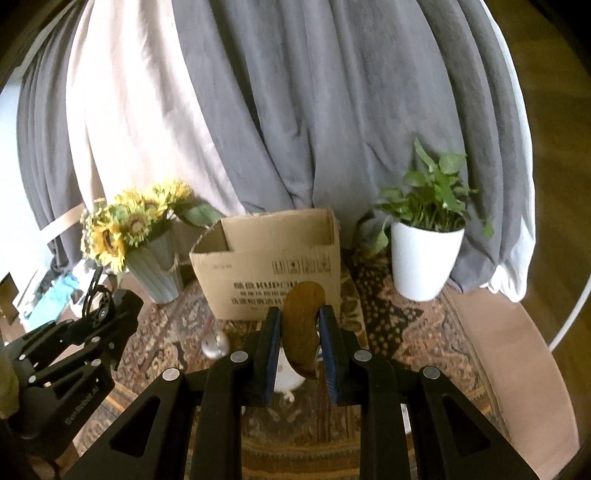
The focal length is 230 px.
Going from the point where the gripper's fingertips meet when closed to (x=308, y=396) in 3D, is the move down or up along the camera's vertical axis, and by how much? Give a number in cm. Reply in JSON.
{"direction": "down", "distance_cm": 15.6}

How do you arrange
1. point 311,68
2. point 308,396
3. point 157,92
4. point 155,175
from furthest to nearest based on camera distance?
point 155,175 → point 157,92 → point 311,68 → point 308,396

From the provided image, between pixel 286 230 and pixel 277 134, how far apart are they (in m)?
0.19

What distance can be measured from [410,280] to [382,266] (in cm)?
11.8

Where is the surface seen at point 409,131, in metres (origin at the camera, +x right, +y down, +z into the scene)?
(0.200, -0.221, 0.335)

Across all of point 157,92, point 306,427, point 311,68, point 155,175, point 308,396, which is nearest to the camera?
point 306,427

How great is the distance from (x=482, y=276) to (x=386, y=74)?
16.79 inches

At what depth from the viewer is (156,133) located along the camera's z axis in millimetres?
392

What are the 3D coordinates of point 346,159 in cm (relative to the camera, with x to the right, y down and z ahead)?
(8.7, -17.0, 38.3)

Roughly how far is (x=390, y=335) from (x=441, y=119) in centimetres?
37.7

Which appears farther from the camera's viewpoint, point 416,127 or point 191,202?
point 191,202

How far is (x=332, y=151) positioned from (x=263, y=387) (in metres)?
0.39

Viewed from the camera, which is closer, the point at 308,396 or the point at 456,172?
the point at 308,396

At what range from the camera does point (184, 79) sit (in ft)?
1.24

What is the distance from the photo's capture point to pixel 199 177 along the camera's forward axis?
463 millimetres

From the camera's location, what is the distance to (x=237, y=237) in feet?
1.53

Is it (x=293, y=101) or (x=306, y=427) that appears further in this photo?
(x=293, y=101)

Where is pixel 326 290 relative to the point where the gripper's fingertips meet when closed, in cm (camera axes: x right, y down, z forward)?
(4.1, 1.9, 20.8)

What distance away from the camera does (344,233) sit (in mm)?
497

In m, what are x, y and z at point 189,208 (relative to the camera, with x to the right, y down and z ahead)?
(-0.245, -0.101, 0.463)

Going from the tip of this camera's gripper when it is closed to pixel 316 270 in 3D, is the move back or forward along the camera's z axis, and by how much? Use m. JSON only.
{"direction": "forward", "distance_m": 0.190}

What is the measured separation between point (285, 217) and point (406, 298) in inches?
11.12

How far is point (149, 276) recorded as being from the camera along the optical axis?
0.41 meters

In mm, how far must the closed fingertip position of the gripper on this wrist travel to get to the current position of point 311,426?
202

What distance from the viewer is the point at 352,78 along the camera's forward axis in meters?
0.34

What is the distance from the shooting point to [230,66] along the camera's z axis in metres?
0.30

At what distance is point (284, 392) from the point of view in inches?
10.21
